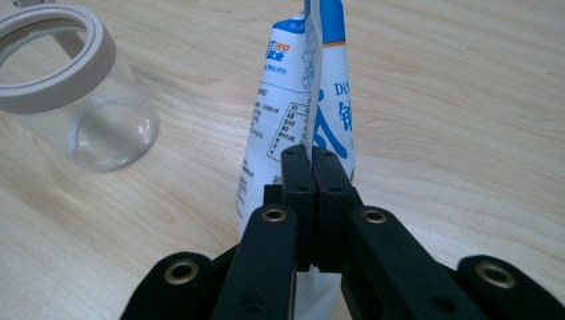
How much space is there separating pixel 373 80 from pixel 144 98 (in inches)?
8.08

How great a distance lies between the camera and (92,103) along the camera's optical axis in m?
0.180

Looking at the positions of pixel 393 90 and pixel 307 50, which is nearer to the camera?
pixel 307 50

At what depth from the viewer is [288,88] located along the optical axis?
0.121m

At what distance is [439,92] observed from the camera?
269 mm

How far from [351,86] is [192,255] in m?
0.246

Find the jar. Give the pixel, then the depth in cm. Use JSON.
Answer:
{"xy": [73, 86], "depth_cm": 16.3}

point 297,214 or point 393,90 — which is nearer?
point 297,214

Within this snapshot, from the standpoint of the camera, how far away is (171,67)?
28.8cm

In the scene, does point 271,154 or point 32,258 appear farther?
point 32,258

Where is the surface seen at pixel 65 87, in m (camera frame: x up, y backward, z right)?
(0.040, -0.160, -0.120)

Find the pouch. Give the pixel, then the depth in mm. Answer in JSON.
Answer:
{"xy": [303, 100], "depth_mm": 118}

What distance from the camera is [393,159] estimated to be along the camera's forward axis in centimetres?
23.5

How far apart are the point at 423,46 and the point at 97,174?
0.329 meters

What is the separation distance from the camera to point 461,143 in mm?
242

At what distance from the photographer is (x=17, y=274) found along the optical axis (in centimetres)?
19.4

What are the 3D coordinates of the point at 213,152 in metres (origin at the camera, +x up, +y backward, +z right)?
(0.006, -0.240, -0.056)

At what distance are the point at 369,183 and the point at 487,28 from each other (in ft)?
0.786

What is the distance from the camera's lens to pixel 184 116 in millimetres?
258
